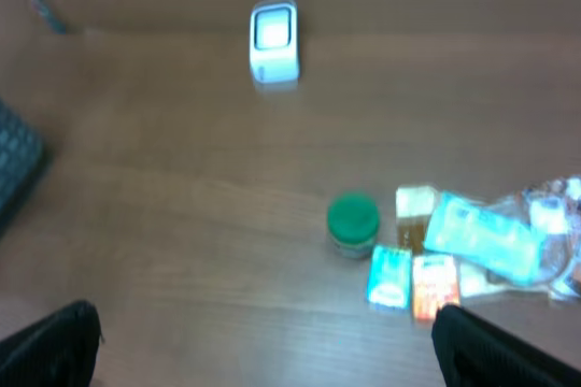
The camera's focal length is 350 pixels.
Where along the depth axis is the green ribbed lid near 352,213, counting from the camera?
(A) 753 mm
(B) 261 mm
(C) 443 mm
C
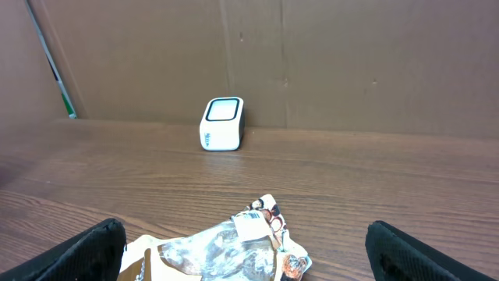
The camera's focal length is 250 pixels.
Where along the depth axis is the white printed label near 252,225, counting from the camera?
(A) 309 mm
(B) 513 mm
A
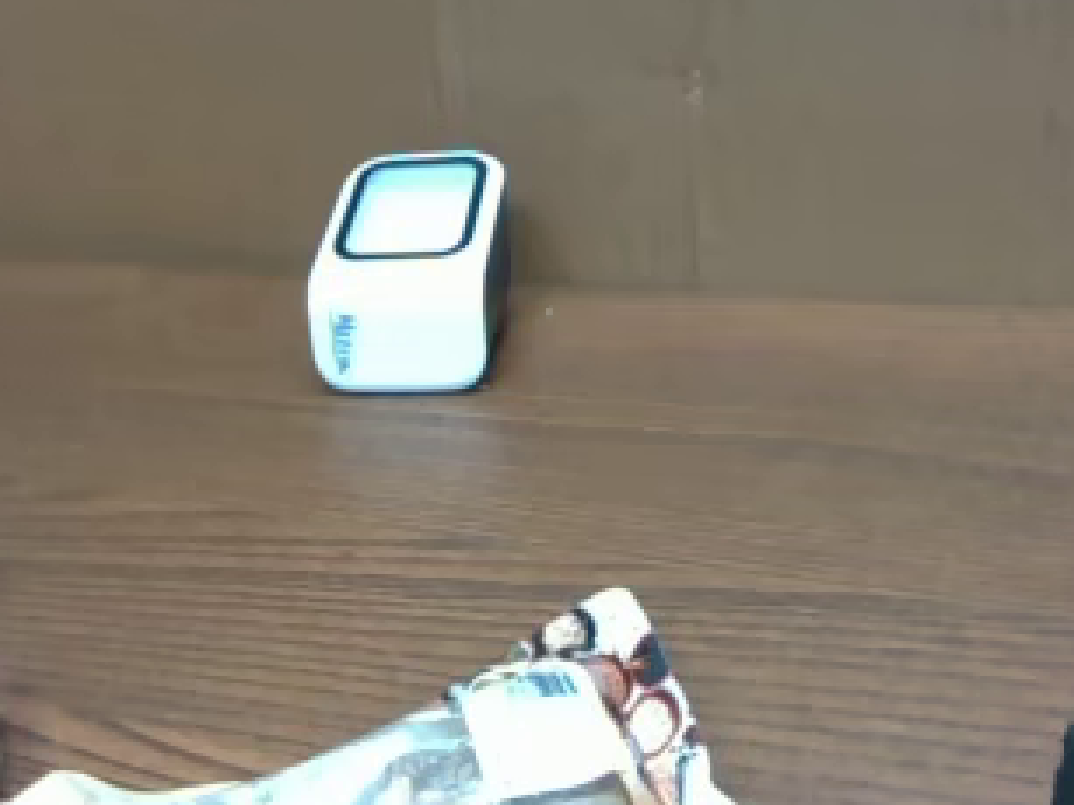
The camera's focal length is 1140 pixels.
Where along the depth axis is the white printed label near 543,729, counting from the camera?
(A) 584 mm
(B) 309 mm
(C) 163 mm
B
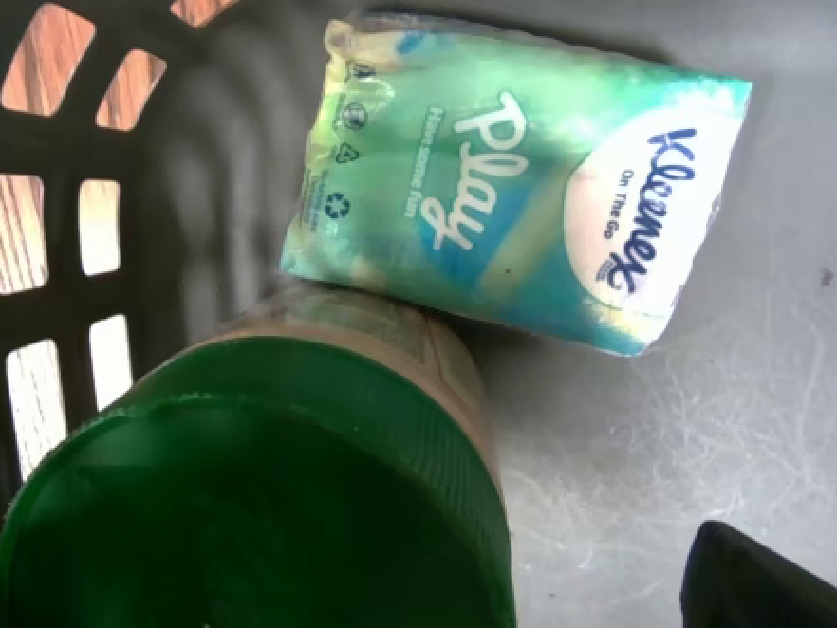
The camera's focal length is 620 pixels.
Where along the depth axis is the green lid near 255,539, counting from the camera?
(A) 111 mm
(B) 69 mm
B
